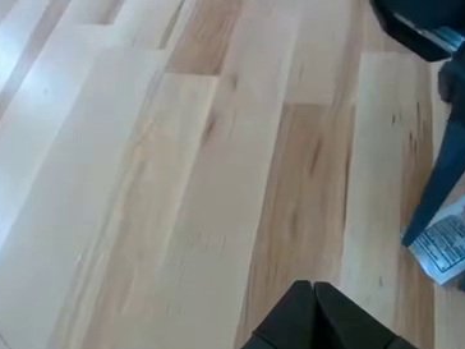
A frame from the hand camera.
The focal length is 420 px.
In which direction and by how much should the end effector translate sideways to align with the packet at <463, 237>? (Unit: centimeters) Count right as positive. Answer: +8.0
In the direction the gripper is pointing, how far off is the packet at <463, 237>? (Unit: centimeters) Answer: 9.4
